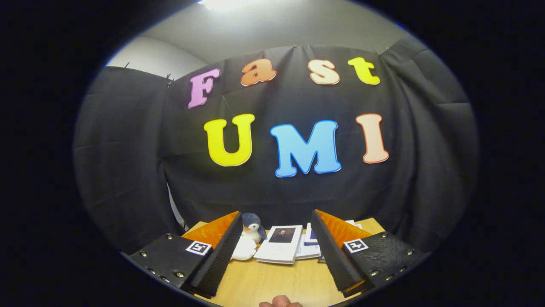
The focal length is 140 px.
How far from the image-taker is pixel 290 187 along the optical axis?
730 millimetres

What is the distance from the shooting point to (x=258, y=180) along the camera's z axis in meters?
0.762

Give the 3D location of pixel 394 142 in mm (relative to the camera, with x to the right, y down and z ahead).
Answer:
(691, -113, 592)

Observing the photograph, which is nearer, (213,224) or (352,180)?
(213,224)

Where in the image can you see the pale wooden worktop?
(276, 283)

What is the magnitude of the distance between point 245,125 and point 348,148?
1.905 ft

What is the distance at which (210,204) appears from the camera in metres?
0.842

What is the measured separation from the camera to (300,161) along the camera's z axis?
2.336 ft

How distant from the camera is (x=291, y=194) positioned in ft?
2.395

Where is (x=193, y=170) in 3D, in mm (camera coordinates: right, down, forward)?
(-576, 90, 854)

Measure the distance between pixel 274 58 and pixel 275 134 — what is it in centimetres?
62.1

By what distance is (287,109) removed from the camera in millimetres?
709

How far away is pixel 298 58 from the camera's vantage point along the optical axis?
2.197ft

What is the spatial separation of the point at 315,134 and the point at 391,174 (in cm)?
53.5

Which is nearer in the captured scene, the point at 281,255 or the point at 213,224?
the point at 213,224

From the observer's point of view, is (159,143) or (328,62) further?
(159,143)

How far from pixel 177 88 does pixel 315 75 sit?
46.82 inches

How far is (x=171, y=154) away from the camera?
90.0 cm
